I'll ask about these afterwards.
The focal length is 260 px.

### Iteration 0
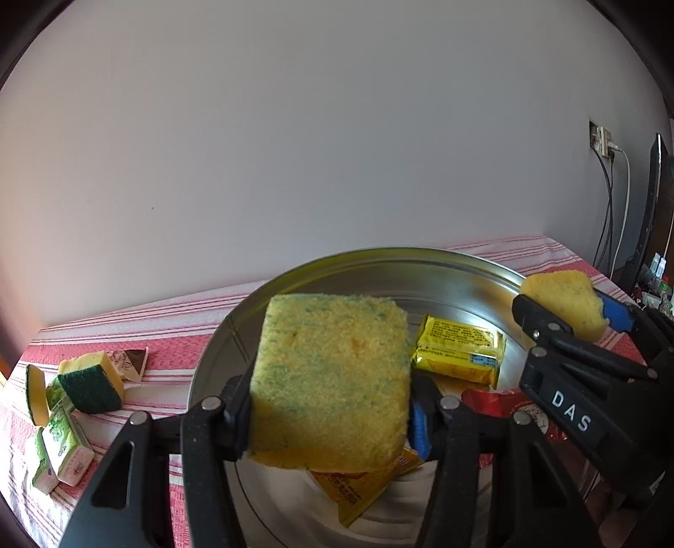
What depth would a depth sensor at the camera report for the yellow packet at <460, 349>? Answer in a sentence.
Looking through the camera, the yellow packet at <460, 349> is about 17.7 centimetres away.
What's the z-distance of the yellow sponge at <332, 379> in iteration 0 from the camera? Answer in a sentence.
The yellow sponge at <332, 379> in iteration 0 sits 8.3 centimetres from the camera.

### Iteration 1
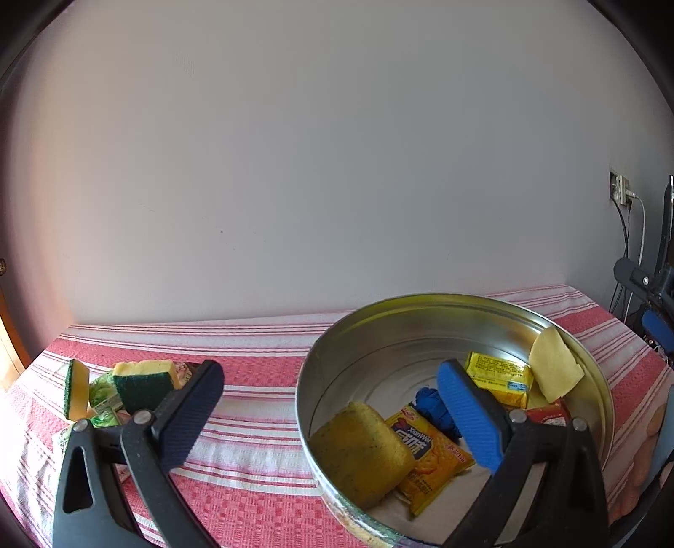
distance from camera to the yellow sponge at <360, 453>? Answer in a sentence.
The distance between the lens and the yellow sponge at <360, 453> is 13.7 centimetres.
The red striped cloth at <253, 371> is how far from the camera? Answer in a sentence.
The red striped cloth at <253, 371> sits 27.6 centimetres from the camera.

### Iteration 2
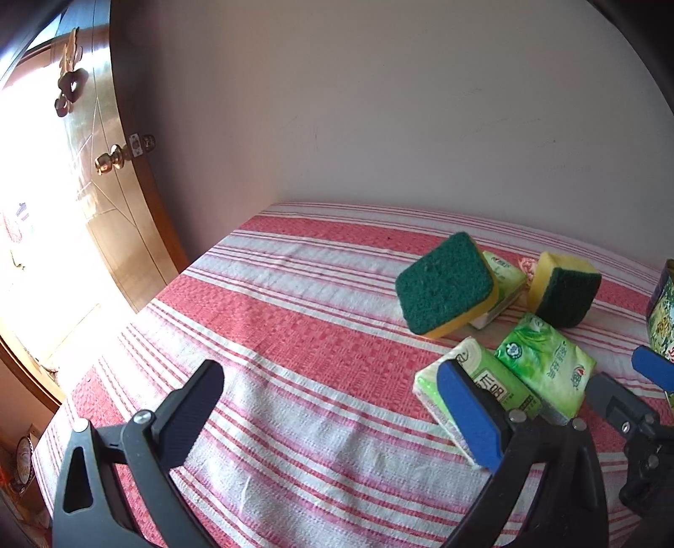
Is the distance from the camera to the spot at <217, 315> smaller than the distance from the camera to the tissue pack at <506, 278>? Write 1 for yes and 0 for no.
0
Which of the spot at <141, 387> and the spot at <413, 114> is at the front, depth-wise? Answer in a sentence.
Depth-wise, of the spot at <141, 387> and the spot at <413, 114>, the nearer is the spot at <141, 387>.
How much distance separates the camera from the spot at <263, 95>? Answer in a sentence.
In this image, the depth of the spot at <263, 95> is roughly 34.9 centimetres.
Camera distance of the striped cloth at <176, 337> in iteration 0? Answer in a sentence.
Along the camera's viewing axis, the striped cloth at <176, 337> in iteration 0 is 26.3 centimetres out.
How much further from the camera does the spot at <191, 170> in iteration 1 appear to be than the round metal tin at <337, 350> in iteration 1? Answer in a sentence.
The front-to-back separation from the round metal tin at <337, 350> in iteration 1 back to the spot at <191, 170> in iteration 1 is 6.1 centimetres.

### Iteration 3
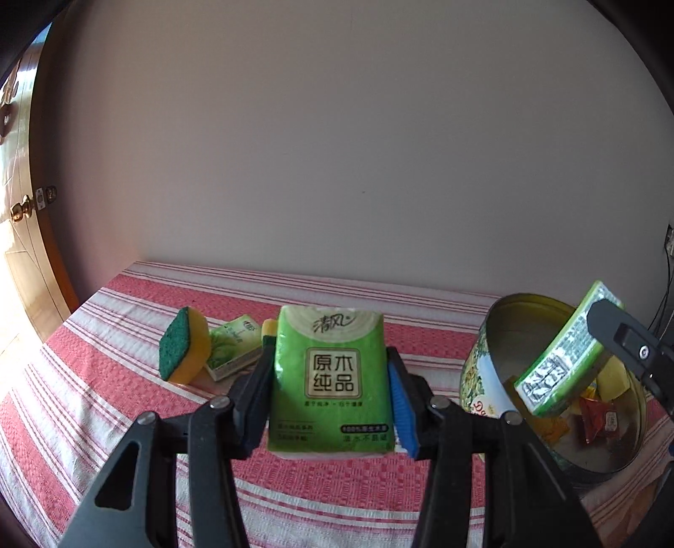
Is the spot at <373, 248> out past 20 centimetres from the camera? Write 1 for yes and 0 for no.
1
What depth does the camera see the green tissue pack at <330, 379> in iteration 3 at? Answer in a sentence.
Looking through the camera, the green tissue pack at <330, 379> in iteration 3 is about 9.1 centimetres away.
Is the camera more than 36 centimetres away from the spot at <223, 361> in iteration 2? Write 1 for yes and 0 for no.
0
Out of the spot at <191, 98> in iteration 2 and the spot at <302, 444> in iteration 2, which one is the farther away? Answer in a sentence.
Between the spot at <191, 98> in iteration 2 and the spot at <302, 444> in iteration 2, the one lying at greater depth is the spot at <191, 98> in iteration 2.
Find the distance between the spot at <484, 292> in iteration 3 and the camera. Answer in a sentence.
The spot at <484, 292> in iteration 3 has a depth from the camera of 38.8 centimetres.
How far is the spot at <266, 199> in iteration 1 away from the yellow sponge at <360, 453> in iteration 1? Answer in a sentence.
As the crow flies, the spot at <266, 199> in iteration 1 to the yellow sponge at <360, 453> in iteration 1 is 31.3 centimetres.
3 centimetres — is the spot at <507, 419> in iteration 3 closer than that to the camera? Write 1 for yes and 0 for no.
0
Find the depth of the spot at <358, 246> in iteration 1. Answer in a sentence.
The depth of the spot at <358, 246> in iteration 1 is 36.1 centimetres.
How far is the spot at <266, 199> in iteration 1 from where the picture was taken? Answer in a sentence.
The spot at <266, 199> in iteration 1 sits 32.9 centimetres from the camera.
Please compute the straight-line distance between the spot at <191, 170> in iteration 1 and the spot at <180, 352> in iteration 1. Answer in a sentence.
The straight-line distance between the spot at <191, 170> in iteration 1 and the spot at <180, 352> in iteration 1 is 25.8 centimetres.
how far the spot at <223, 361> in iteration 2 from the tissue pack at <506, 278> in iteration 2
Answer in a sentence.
The estimated distance from the tissue pack at <506, 278> in iteration 2 to the spot at <223, 361> in iteration 2 is 23.9 centimetres.
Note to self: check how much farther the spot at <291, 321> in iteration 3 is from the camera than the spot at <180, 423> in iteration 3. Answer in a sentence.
The spot at <291, 321> in iteration 3 is farther from the camera than the spot at <180, 423> in iteration 3 by 4.1 centimetres.
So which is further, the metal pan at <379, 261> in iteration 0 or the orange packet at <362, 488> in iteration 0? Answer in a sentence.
Of the pair the metal pan at <379, 261> in iteration 0 and the orange packet at <362, 488> in iteration 0, the one farther out is the metal pan.
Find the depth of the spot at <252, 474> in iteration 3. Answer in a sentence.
From the lens, the spot at <252, 474> in iteration 3 is about 15.4 centimetres away.
